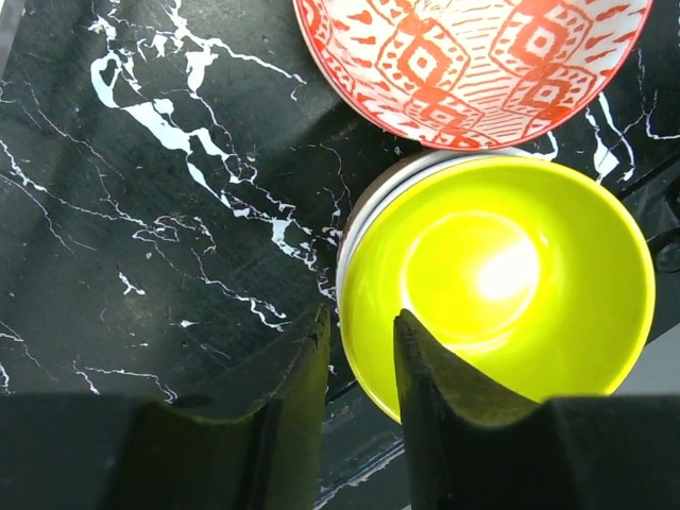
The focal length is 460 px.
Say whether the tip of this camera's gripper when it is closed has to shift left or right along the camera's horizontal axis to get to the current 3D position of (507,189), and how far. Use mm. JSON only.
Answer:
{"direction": "right", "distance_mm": 59}

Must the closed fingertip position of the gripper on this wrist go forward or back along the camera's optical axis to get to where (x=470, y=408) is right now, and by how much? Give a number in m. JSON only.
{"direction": "back", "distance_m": 0.080}

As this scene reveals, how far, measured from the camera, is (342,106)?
221 mm

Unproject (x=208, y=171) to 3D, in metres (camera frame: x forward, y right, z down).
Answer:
(0.224, -0.062, -0.040)

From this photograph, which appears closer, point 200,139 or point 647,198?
point 200,139

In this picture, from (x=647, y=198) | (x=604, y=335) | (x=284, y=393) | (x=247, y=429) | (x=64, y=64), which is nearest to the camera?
(x=247, y=429)

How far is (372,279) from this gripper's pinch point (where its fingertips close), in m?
0.041

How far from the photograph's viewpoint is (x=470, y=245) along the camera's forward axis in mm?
196

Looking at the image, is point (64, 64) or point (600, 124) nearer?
point (64, 64)

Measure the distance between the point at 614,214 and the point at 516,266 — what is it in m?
0.053

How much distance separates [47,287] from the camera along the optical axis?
0.235 meters

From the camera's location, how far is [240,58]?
0.207m

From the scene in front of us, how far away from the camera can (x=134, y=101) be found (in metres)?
0.207

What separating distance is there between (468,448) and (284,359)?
59 millimetres

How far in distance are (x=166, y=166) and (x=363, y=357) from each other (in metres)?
0.130

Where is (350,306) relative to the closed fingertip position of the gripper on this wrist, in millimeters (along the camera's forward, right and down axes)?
(19, -3, 0)

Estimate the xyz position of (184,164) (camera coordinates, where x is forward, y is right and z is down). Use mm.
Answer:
(221, -73, -43)

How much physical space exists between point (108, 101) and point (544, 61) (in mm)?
184

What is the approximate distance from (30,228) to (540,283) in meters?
0.237

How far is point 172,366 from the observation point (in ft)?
0.867

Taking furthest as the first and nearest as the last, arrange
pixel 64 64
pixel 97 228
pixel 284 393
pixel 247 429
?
pixel 97 228 > pixel 64 64 > pixel 284 393 > pixel 247 429

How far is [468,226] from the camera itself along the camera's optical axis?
0.632 feet

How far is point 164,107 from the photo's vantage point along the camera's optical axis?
210mm

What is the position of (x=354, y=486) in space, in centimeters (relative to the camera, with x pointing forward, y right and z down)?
(32.5, 1.1, 16.5)

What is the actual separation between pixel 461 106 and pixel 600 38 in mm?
53

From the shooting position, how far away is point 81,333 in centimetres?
24.8

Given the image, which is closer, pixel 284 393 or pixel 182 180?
pixel 284 393
